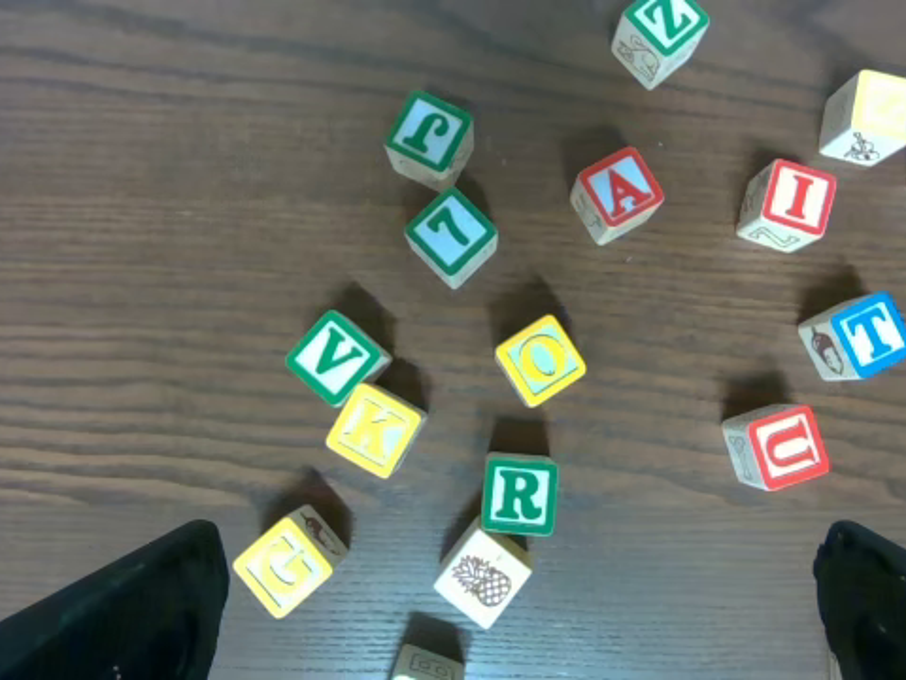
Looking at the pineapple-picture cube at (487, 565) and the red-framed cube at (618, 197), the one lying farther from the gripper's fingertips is the red-framed cube.
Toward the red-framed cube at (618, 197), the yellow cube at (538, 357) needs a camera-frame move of 3.5 cm to the right, 7.0 cm up and 0.9 cm forward.
